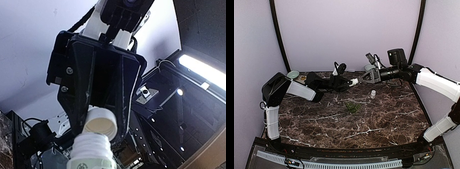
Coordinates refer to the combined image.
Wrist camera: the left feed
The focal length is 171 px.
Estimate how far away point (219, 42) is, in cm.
214.1
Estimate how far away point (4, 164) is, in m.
0.417
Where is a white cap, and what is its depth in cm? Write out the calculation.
Pixel: (101, 122)
Opposite edges: (85, 118), (117, 127)
Span in the image = √((117 - 85)² + (127 - 118)²) = 33 px
Physical span ≈ 2.2 cm
Depth = focal length · physical span / span in the image = 171 · 2.2 / 33 = 11.4 cm
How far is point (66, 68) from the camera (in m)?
0.156
